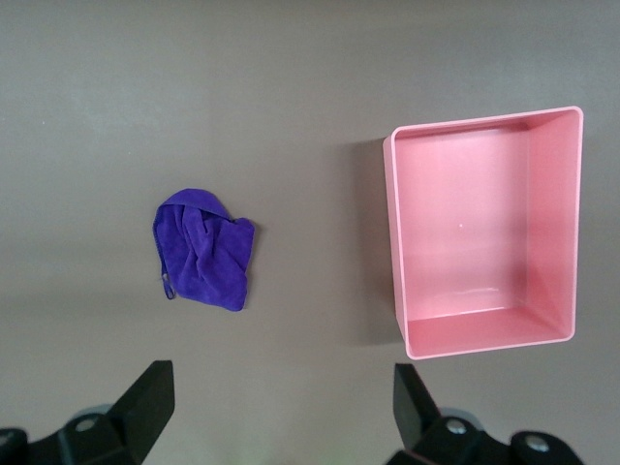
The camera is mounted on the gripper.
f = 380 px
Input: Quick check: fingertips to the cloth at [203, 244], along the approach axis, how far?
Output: Still 388 millimetres.
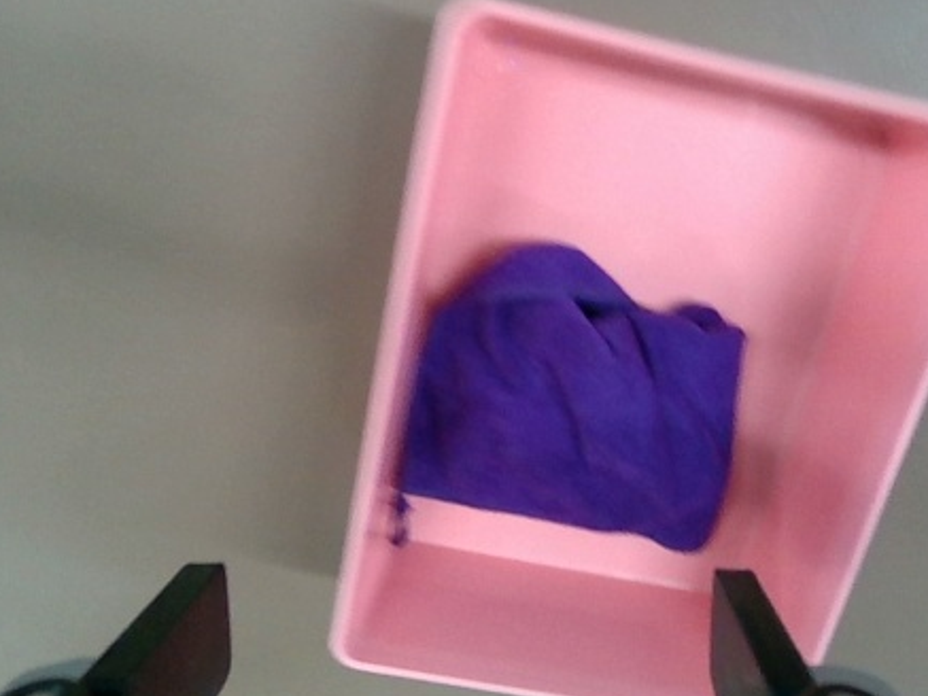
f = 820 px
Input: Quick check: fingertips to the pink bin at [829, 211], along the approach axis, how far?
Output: Still 283 millimetres.
